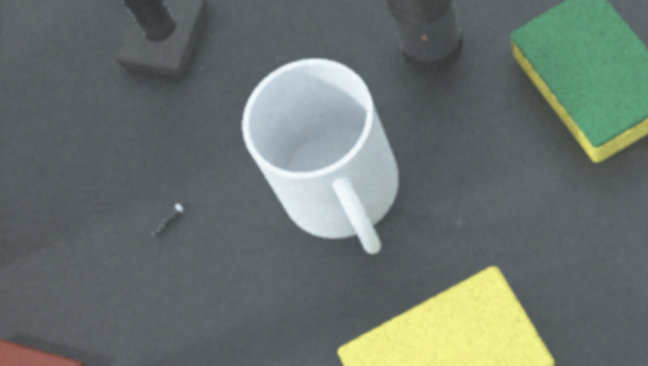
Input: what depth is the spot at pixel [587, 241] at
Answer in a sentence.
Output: Its depth is about 813 mm.
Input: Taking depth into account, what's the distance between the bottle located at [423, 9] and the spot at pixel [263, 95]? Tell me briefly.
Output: Around 117 mm, point to point.
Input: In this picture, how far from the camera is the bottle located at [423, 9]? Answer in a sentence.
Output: It's about 817 mm away.
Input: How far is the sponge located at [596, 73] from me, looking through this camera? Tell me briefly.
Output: Roughly 828 mm from the viewpoint.
